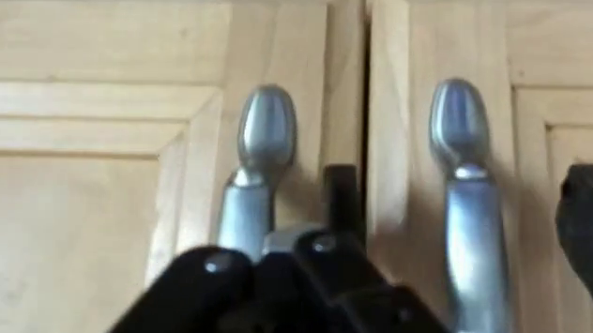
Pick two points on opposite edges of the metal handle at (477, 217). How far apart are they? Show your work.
Real size: about 1.3 cm
Opposite edges: (444, 222), (501, 215)
Apparent size = sqrt((501 - 444)^2 + (222 - 215)^2) = 57 px
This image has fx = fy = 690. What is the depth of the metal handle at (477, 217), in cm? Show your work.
Distance from the camera = focal length * real size / apparent size = 690 * 1.3 / 57 = 15.7 cm
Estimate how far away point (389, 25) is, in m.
0.196
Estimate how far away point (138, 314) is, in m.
0.103
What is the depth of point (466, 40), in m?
0.192
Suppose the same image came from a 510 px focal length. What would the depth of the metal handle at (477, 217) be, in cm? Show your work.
Distance from the camera = focal length * real size / apparent size = 510 * 1.3 / 57 = 11.6 cm
